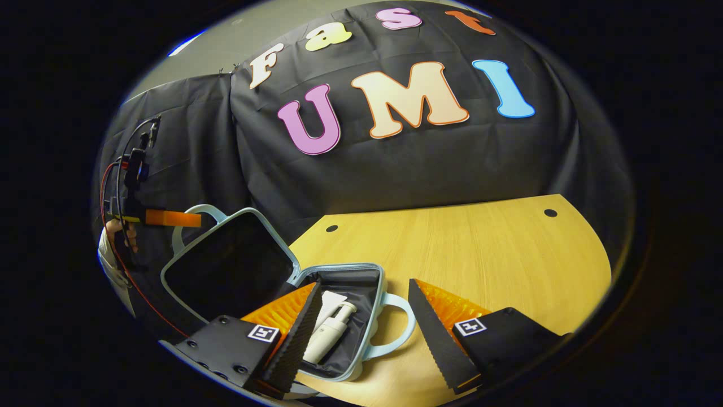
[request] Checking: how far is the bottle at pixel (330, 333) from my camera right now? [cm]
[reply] 25.6 cm
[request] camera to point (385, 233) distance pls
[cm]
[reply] 62.7 cm
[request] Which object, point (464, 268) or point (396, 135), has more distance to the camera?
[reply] point (396, 135)
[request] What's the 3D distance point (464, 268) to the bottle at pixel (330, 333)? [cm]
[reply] 34.7 cm
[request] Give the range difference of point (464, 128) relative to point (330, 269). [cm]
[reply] 9.8 cm
